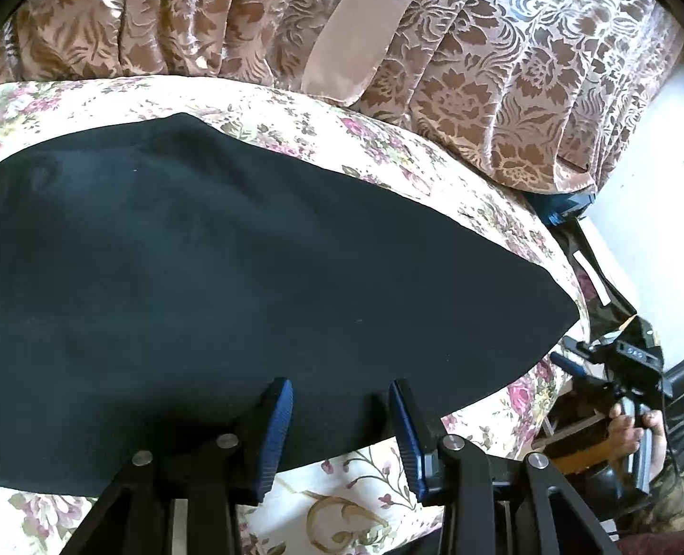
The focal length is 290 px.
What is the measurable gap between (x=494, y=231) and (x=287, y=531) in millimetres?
554

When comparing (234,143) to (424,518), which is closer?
(424,518)

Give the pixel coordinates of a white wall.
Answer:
[665, 191]

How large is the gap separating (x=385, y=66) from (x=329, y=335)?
542mm

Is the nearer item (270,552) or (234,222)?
(270,552)

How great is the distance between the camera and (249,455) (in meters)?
0.065

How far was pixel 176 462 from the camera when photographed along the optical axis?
0.194ft

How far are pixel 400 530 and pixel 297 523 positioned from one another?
6.6 cm

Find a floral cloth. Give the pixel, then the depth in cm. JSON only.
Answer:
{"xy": [390, 139], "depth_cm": 48.8}

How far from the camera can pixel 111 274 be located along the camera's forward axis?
109 mm

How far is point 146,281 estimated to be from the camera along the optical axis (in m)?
0.118

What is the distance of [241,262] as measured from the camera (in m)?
0.152

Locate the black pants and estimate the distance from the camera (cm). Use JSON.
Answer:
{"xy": [229, 282], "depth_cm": 14.2}

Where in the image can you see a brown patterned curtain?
(485, 73)

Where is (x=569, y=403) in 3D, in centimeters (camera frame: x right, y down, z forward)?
(106.8, 54.8, 95.0)

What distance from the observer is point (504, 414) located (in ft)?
0.673

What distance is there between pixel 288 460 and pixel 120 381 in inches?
3.25

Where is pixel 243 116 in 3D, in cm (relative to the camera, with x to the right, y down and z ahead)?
(-11.9, -20.1, 30.4)

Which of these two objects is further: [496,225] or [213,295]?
[496,225]

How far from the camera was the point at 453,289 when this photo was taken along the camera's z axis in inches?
9.27

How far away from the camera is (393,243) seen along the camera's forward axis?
22.4cm
